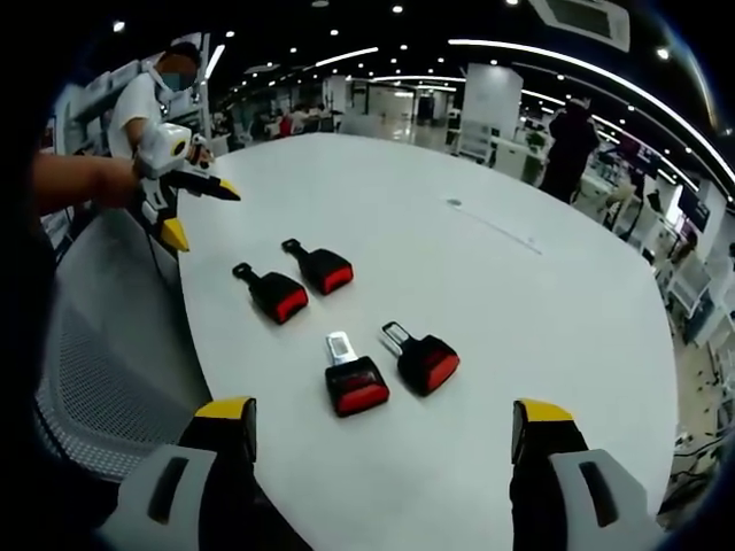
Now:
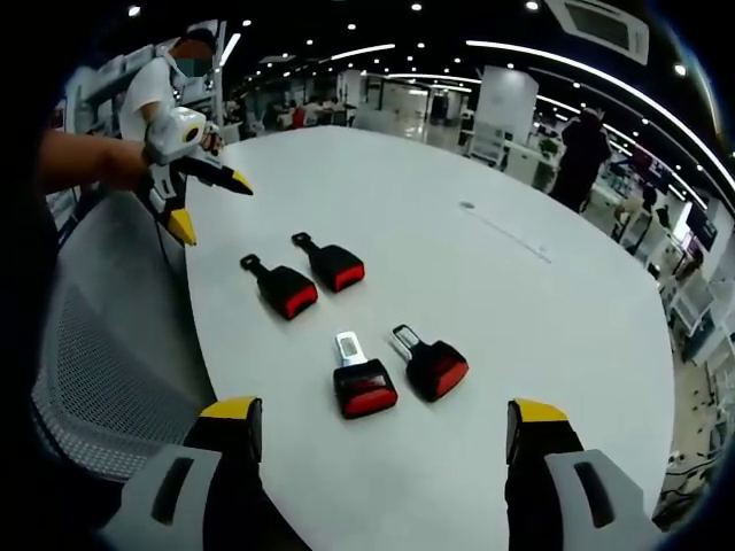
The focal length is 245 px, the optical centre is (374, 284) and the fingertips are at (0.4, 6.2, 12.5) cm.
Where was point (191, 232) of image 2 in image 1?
[183, 239]
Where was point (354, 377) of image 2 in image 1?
[345, 375]
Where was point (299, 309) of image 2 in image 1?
[290, 313]
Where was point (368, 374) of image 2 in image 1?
[358, 371]
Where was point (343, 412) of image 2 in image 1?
[337, 410]
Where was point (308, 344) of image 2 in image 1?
[300, 347]
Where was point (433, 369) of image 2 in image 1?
[423, 363]
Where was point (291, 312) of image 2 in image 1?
[282, 316]
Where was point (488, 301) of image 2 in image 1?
[478, 294]
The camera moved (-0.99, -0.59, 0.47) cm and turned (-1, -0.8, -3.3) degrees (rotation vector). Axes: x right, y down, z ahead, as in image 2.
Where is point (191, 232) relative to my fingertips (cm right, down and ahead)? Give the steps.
Match in image 1: (183, 239)
Lens distortion: too large to triangulate
Depth ≈ 21.7 cm
Right of the camera ≈ -21.0 cm
Down from the camera ≈ -6.0 cm
Offset = (right, down, depth) - fingertips = (-21.0, -6.0, 21.7) - (0.4, 6.2, 12.5) = (-21.4, -12.2, 9.2) cm
Would the fingertips close on that exact spot? no
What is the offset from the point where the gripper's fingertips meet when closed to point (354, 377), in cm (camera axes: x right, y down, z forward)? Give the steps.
Match in image 1: (345, 375)
Lens distortion: too large to triangulate
Depth ≈ 20.3 cm
Right of the camera ≈ -1.8 cm
Down from the camera ≈ 8.2 cm
Offset = (right, down, depth) - fingertips = (-1.8, 8.2, 20.3) - (0.4, 6.2, 12.5) = (-2.2, 2.0, 7.8) cm
Would the fingertips close on that exact spot? no
